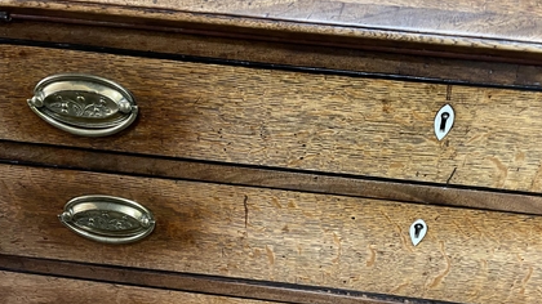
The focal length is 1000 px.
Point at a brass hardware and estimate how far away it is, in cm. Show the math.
Position in the image: (84, 104)
Edge pixels: (31, 97), (137, 112)
Size in pixels = sqrt((137 - 31)^2 + (112 - 97)^2) = 107 px
Real size: about 10.3 cm
Distance from the camera = focal length * real size / size in pixels = 1000 * 10.3 / 107 = 96.3 cm
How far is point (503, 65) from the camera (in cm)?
92.2
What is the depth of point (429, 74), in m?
0.931
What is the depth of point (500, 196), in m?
0.988
